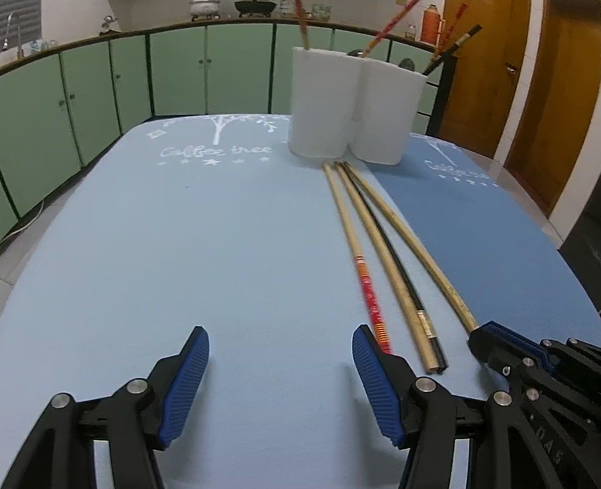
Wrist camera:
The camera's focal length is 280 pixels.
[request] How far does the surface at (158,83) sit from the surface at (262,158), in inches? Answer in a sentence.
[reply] The surface at (262,158) and the surface at (158,83) are 79.8 in apart.
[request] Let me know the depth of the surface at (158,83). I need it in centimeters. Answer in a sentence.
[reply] Seen from the camera, the surface at (158,83) lies at a depth of 165.8 cm.
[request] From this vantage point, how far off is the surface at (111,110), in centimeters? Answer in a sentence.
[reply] From the lens, the surface at (111,110) is about 131.9 cm away.
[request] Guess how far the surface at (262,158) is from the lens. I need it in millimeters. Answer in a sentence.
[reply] From where the picture was taken, the surface at (262,158) is about 295 mm away.
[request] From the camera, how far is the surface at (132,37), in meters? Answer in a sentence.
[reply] The z-distance from the camera to the surface at (132,37) is 1.255 m.
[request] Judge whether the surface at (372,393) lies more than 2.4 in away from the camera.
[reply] Yes
